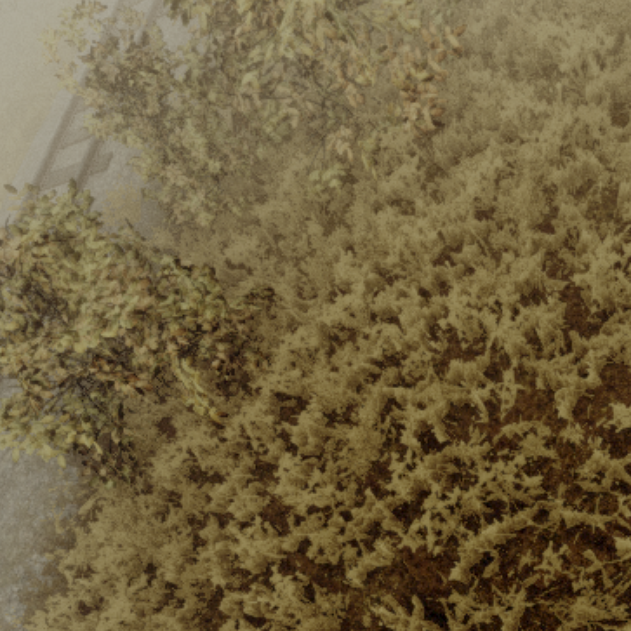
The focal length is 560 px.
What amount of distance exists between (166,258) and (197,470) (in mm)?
2704

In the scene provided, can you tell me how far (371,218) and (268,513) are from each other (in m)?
3.86

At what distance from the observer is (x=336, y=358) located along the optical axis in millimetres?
6393

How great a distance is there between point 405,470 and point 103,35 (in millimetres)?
12497

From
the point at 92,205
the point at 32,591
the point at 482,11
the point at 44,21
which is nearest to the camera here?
the point at 32,591

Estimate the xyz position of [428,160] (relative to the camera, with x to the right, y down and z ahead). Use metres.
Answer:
(1.46, -1.94, 7.54)

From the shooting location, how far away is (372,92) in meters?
8.48

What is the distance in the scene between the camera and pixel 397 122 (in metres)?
7.62

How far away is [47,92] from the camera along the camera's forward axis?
605 inches

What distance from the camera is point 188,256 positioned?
28.6 ft

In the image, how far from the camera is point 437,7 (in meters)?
8.10

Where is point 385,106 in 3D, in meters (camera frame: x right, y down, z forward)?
(0.95, -2.78, 8.04)

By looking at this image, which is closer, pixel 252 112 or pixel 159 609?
pixel 159 609

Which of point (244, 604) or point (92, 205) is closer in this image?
point (244, 604)

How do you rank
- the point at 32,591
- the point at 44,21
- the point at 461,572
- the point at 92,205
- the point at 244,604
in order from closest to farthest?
the point at 461,572 < the point at 244,604 < the point at 32,591 < the point at 92,205 < the point at 44,21

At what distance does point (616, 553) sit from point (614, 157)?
159 inches

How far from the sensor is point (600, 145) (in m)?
6.19

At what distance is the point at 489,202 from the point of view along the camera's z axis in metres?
6.64

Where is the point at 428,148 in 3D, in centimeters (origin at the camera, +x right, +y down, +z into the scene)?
(142, -204, 736)

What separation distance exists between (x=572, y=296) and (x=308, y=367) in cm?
296

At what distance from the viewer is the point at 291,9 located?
6269 millimetres

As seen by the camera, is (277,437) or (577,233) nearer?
(577,233)

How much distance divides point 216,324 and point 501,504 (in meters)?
3.50
